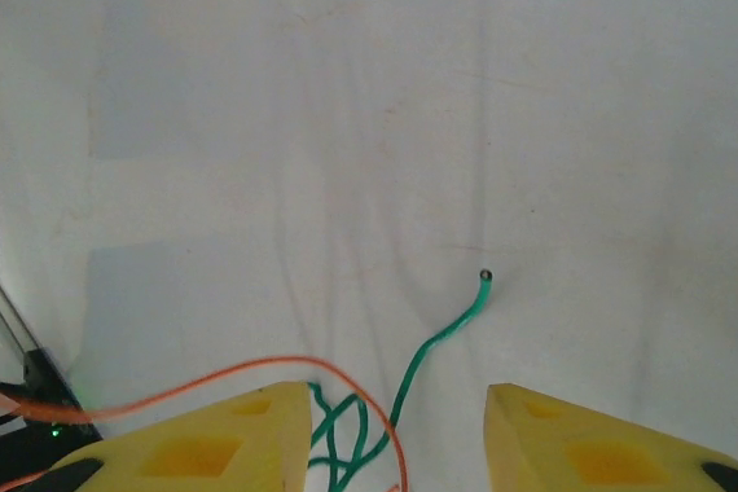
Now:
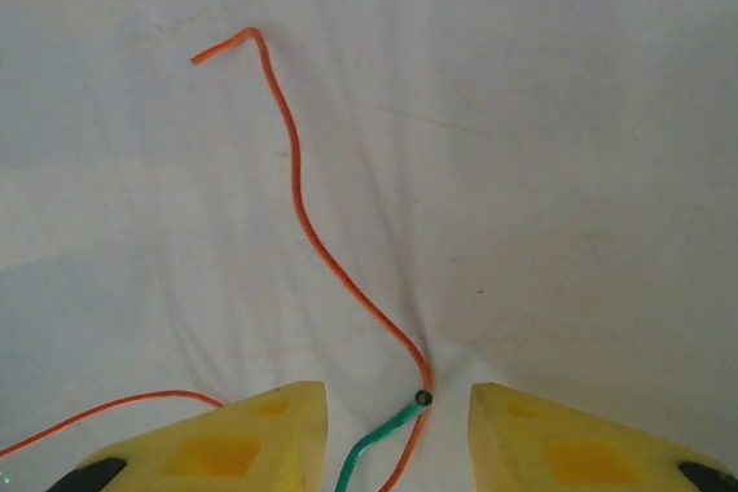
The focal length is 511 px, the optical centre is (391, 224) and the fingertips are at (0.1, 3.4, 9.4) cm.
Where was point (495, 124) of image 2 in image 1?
[553, 84]
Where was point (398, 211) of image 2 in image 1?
[473, 152]
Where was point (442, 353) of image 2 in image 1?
[501, 261]
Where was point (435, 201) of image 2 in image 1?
[503, 142]
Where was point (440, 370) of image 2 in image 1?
[498, 277]
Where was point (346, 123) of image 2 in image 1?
[439, 85]
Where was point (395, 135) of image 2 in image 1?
[476, 93]
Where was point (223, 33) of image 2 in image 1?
[353, 22]
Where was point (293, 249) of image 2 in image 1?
[387, 185]
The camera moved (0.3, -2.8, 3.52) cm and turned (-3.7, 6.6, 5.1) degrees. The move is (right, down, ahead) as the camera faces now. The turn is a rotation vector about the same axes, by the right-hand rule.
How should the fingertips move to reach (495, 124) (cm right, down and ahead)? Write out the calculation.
Same point in image 1: (553, 84)
Lens distortion: small
With the camera's turn undone = (553, 84) rotated by (3.7, -6.6, -5.1) degrees = (479, 41)
Shift in y = 41 − 124 = -83 px
Pixels from centre = 41 − 224 = -183 px
Depth = (focal length × move down − pixels from centre × move ahead) / shift = (511 × (-2.8) − (-183) × 3.52) / (-83) = (-1430.8 − (-644.16)) / (-83) = -786.64 / (-83) = 9.5 cm
Right of the camera = (x − centre x) × depth / focal length = (495 − 391) × 9.5 / 511 = 1.9 cm
Down from the camera = (y − centre y) × depth / focal length = (124 − 224) × 9.5 / 511 = -1.9 cm
From the fingertips = (right, down, depth) − fingertips = (1.9, -1.9, 9.5) − (0.1, 3.4, 9.4) = (1.8, -5.3, 0.1) cm
Between the fingers? no
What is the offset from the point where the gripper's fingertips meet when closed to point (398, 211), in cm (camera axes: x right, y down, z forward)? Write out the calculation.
Same point in image 1: (473, 152)
Lens distortion: small
With the camera's turn undone = (473, 152) rotated by (3.7, -6.6, -5.1) degrees = (406, 115)
Shift in y = 115 − 211 = -96 px
Pixels from centre = 115 − 224 = -109 px
Depth = (focal length × move down − pixels from centre × move ahead) / shift = (511 × (-2.8) − (-109) × 3.52) / (-96) = (-1430.8 − (-383.68)) / (-96) = -1047.12 / (-96) = 10.9 cm
Right of the camera = (x − centre x) × depth / focal length = (398 − 391) × 10.9 / 511 = 0.1 cm
Down from the camera = (y − centre y) × depth / focal length = (211 − 224) × 10.9 / 511 = -0.3 cm
From the fingertips = (right, down, depth) − fingertips = (0.1, -0.3, 10.9) − (0.1, 3.4, 9.4) = (0.0, -3.7, 1.5) cm
Between the fingers? no
